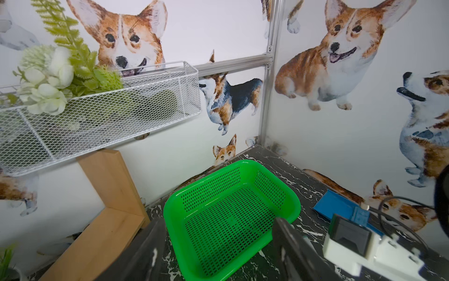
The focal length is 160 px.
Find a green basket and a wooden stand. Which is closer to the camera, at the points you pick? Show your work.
Green basket: at (220, 214), depth ≈ 54.9 cm
Wooden stand: at (105, 238), depth ≈ 42.7 cm
Compare the depths: 42.7 < 54.9
Closer: wooden stand
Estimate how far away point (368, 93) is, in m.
0.49
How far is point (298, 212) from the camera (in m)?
0.45
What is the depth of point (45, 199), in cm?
40.5
